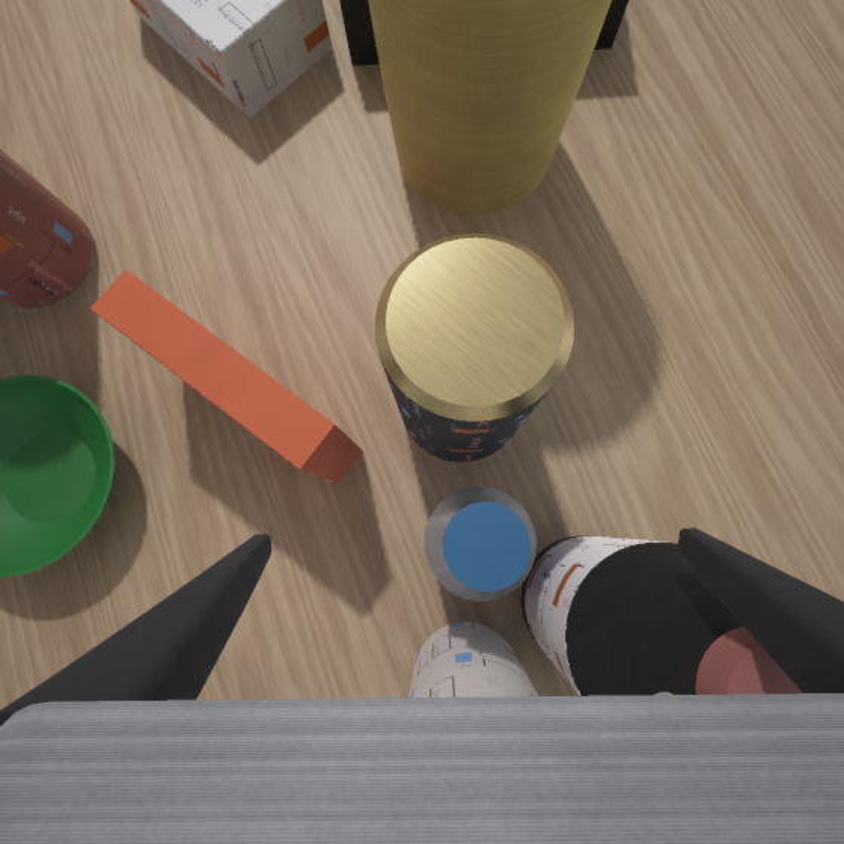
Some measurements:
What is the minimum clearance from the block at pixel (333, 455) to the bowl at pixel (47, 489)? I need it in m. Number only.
0.040
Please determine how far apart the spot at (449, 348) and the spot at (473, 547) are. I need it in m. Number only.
0.068
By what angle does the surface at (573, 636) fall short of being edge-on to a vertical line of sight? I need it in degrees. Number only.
1
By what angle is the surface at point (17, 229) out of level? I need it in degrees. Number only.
90
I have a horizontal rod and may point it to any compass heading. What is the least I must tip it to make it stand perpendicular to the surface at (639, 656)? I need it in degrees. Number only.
30
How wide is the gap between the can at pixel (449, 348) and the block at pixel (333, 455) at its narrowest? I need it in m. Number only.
0.026
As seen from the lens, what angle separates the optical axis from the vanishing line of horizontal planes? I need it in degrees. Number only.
79
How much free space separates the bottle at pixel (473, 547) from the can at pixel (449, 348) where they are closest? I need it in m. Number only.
0.017
